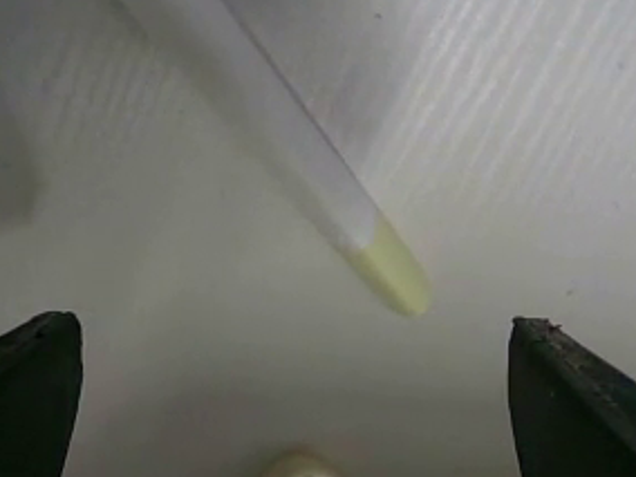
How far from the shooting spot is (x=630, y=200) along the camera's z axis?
0.734ft

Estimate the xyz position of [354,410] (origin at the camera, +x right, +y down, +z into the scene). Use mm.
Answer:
(10, 47, 242)

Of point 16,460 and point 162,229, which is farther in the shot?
point 162,229

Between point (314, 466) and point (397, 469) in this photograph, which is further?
point (397, 469)

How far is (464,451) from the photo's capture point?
0.896 feet

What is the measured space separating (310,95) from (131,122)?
0.035 metres

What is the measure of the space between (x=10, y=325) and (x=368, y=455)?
117 mm

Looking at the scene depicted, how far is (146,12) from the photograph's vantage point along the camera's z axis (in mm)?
149

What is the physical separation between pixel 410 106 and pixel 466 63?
14 millimetres

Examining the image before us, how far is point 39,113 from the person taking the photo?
0.516 feet

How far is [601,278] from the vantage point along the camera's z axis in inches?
9.45

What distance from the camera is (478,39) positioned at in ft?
0.583

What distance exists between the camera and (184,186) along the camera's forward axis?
17.7cm

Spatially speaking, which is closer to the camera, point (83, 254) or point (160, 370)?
point (83, 254)

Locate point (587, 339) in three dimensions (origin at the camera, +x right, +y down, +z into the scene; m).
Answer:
(0.079, 0.029, 0.256)

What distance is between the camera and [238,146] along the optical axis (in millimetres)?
175

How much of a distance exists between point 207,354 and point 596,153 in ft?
0.343

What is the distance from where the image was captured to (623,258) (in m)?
0.238

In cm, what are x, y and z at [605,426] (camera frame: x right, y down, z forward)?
(3.2, 2.1, 9.6)

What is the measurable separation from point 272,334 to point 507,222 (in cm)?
6.3

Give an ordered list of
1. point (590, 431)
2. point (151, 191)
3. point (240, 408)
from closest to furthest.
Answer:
point (590, 431), point (151, 191), point (240, 408)

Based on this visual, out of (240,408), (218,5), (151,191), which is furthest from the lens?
(240,408)

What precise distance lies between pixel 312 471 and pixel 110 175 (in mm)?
111
